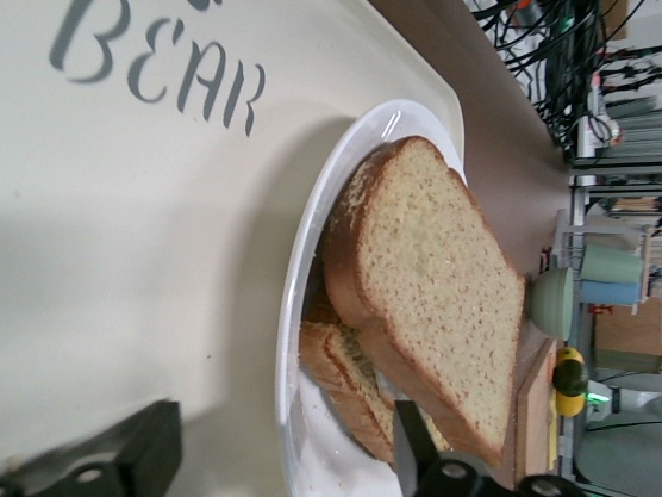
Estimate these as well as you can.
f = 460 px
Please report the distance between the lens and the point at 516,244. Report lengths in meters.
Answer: roughly 0.64 meters
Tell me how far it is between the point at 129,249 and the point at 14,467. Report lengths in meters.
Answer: roughly 0.06 meters
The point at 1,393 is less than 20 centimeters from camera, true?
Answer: yes
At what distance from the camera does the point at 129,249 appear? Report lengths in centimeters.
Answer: roughly 13 centimeters
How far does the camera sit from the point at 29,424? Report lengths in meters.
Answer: roughly 0.11 meters
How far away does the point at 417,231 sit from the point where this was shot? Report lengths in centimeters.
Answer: roughly 20 centimeters
